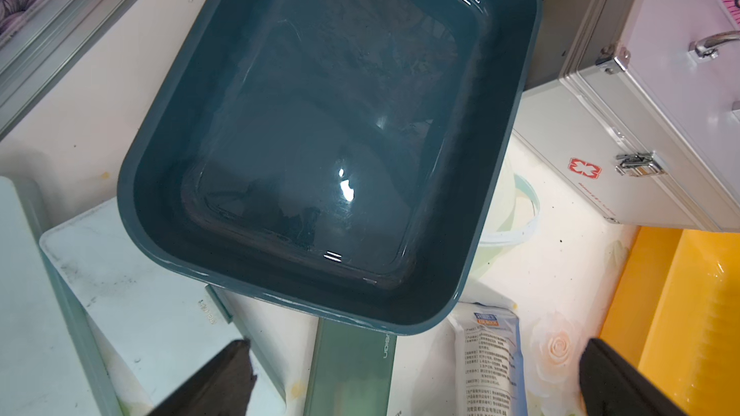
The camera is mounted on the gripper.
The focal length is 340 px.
**Question:** Work out how far left or right the blue bin at <314, 159> is from the claw. Round it.
**Answer:** Left by 10 cm

**Question:** Work out how far left or right the case at <651, 110> is from the claw. Round it.
**Answer:** Right by 19 cm

**Question:** Along the approach axis only, how far from the fingertips to the case at <651, 110>? Round it.
**Answer:** 20 cm

